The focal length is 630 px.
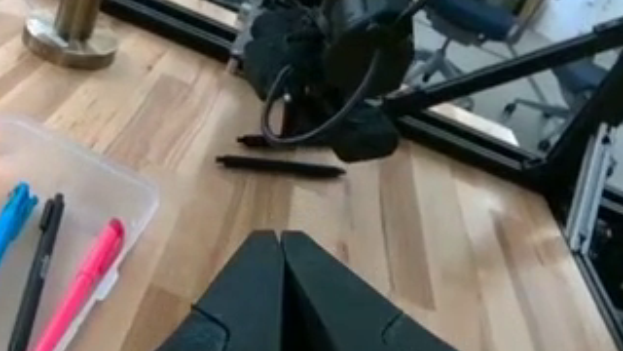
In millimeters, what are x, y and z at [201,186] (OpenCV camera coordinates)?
(-95, 9, 531)

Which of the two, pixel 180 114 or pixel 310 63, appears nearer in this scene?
pixel 310 63

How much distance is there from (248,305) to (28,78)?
544 millimetres

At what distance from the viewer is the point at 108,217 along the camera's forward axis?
1.452 ft

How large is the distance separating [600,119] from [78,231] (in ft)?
1.99

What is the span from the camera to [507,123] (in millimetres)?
3582

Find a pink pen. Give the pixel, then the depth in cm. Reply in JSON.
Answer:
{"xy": [82, 287], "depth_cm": 37.6}

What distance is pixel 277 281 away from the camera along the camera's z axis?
85mm

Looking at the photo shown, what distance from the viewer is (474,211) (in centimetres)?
70.6

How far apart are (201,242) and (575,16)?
5.19 m

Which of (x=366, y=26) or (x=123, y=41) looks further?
(x=123, y=41)

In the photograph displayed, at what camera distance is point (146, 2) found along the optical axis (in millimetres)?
778

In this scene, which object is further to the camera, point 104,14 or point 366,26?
point 104,14

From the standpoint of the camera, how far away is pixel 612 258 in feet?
2.77

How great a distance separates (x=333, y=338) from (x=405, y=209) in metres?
0.58

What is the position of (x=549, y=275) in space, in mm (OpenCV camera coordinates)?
(231, 98, 658)

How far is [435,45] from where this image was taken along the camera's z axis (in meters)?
3.72

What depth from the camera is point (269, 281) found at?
0.08 meters
